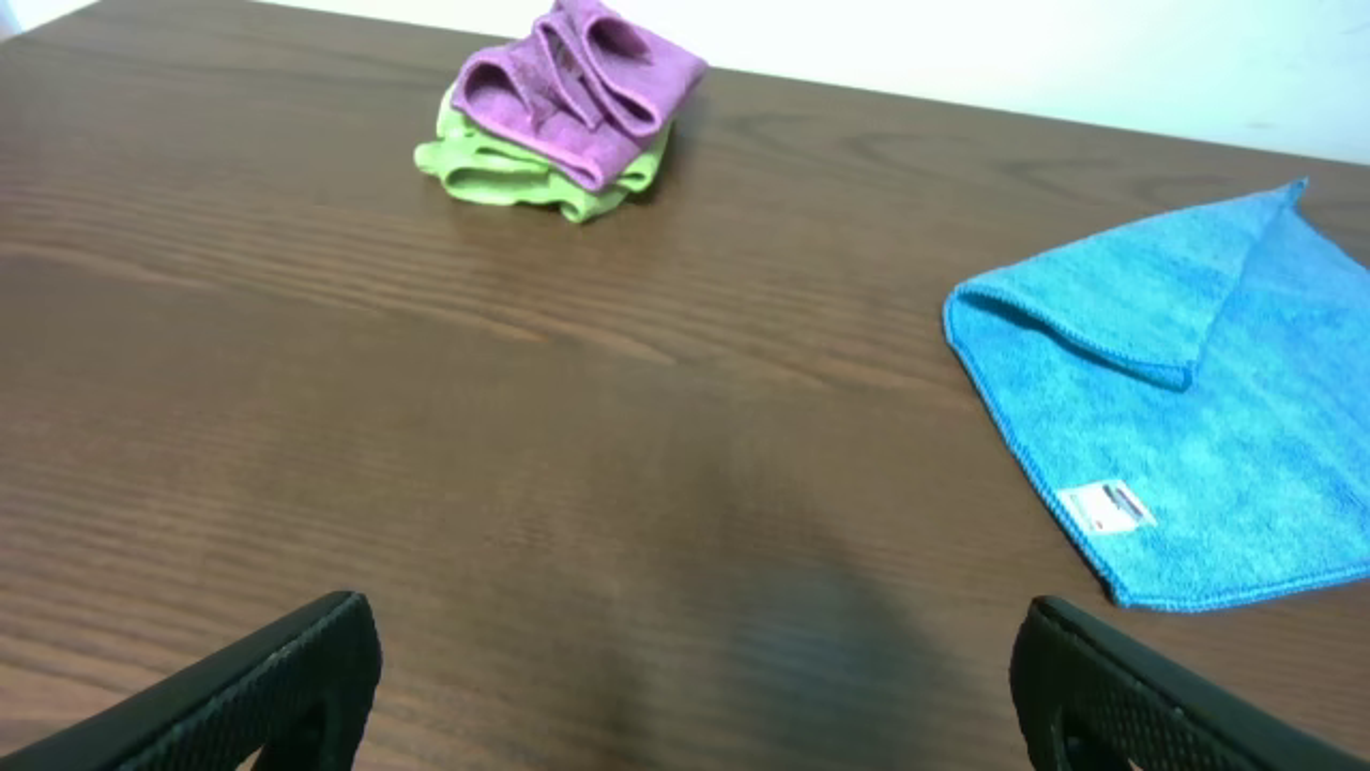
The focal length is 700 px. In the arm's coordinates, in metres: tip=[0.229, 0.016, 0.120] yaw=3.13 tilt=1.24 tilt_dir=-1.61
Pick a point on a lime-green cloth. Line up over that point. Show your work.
Lime-green cloth: pixel (493, 172)
Spot straight below the gripper: below the image
Gap right in the image ≈ -0.099 m
Gap up in the image ≈ 0.303 m
Image right, in the arm's axes = (cos(yaw), sin(yaw)) = (cos(3.13), sin(3.13)) = (-1.000, 0.012)
Image up, in the arm's axes = (-sin(yaw), cos(yaw)) = (-0.012, -1.000)
Move = gap right · image right + gap up · image up = -0.099 · (-1.000, 0.012) + 0.303 · (-0.012, -1.000) = (0.095, -0.304) m
New position = tip + move = (0.229, 0.016) + (0.095, -0.304) = (0.324, -0.288) m
Distance to move = √(0.095² + (-0.304)²) = 0.318 m
Already lined up (within 0.02 m)? 0.318 ≥ 0.02, so no
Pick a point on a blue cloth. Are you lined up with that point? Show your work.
Blue cloth: pixel (1163, 345)
Spot straight below the gripper: below the image
Gap right in the image ≈ 0.243 m
Gap up in the image ≈ 0.210 m
Image right, in the arm's axes = (cos(yaw), sin(yaw)) = (cos(3.13), sin(3.13)) = (-1.000, 0.012)
Image up, in the arm's axes = (-sin(yaw), cos(yaw)) = (-0.012, -1.000)
Move = gap right · image right + gap up · image up = 0.243 · (-1.000, 0.012) + 0.210 · (-0.012, -1.000) = (-0.246, -0.207) m
New position = tip + move = (0.229, 0.016) + (-0.246, -0.207) = (-0.017, -0.191) m
Distance to move = √((-0.246)² + (-0.207)²) = 0.322 m
Lined up (within 0.02 m)? 0.322 ≥ 0.02, so no
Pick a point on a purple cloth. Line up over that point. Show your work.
Purple cloth: pixel (579, 88)
Spot straight below the gripper: below the image
Gap right in the image ≈ -0.055 m
Gap up in the image ≈ 0.323 m
Image right, in the arm's axes = (cos(yaw), sin(yaw)) = (cos(3.13), sin(3.13)) = (-1.000, 0.012)
Image up, in the arm's axes = (-sin(yaw), cos(yaw)) = (-0.012, -1.000)
Move = gap right · image right + gap up · image up = -0.055 · (-1.000, 0.012) + 0.323 · (-0.012, -1.000) = (0.051, -0.324) m
New position = tip + move = (0.229, 0.016) + (0.051, -0.324) = (0.280, -0.308) m
Distance to move = √(0.051² + (-0.324)²) = 0.328 m
Already lined up (within 0.02 m)? 0.328 ≥ 0.02, so no
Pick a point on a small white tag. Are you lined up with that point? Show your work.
Small white tag: pixel (1105, 510)
Spot straight below the gripper: below the image
Gap right in the image ≈ 0.183 m
Gap up in the image ≈ 0.120 m
Image right, in the arm's axes = (cos(yaw), sin(yaw)) = (cos(3.13), sin(3.13)) = (-1.000, 0.012)
Image up, in the arm's axes = (-sin(yaw), cos(yaw)) = (-0.012, -1.000)
Move = gap right · image right + gap up · image up = 0.183 · (-1.000, 0.012) + 0.120 · (-0.012, -1.000) = (-0.184, -0.118) m
New position = tip + move = (0.229, 0.016) + (-0.184, -0.118) = (0.045, -0.102) m
Distance to move = √((-0.184)² + (-0.118)²) = 0.219 m
Lined up (within 0.02 m)? 0.219 ≥ 0.02, so no
